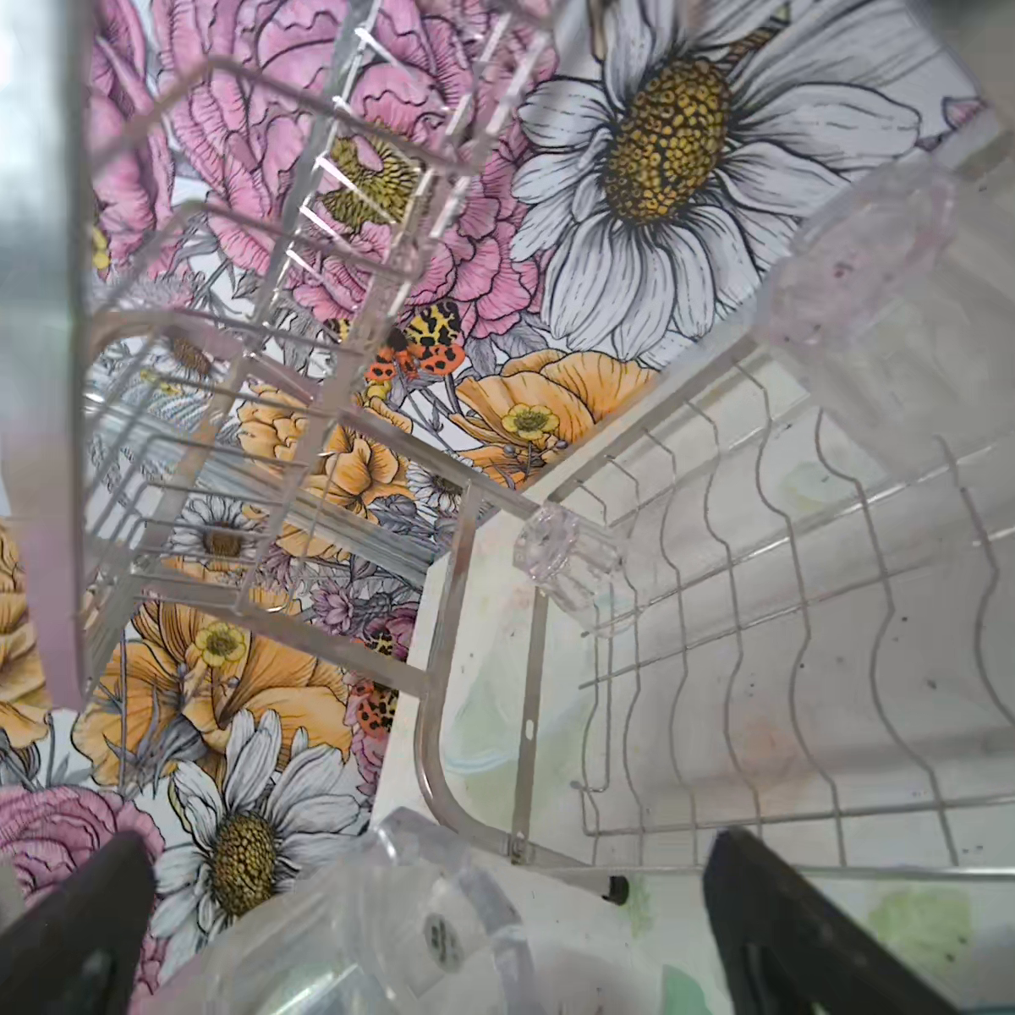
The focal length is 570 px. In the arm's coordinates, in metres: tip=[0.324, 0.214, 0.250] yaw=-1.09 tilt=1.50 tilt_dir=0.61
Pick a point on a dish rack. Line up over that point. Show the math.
Dish rack: at (864, 589)
Where the gripper would land: right of the picture
Offset right in the picture ≈ 0.036 m (measured in the arm's xy plane; from this camera angle, the point appears left of the landing spot)
Offset up in the picture ≈ 0.172 m
Picture right, in the arm's axes = (cos(yaw), sin(yaw)) = (cos(-1.09), sin(-1.09)) = (0.462, -0.887)
Picture up, in the arm's axes = (-sin(yaw), cos(yaw)) = (0.887, 0.462)
Move = offset right × picture right + offset up × picture up = 0.036 × (0.462, -0.887) + 0.172 × (0.887, 0.462) = (0.169, 0.048) m
Goal = tip + move = (0.324, 0.214) + (0.169, 0.048) = (0.493, 0.262) m
Length of the move = √(0.169² + 0.048²) = 0.176 m
Already lined up (within 0.02 m)? 0.176 ≥ 0.02, so no
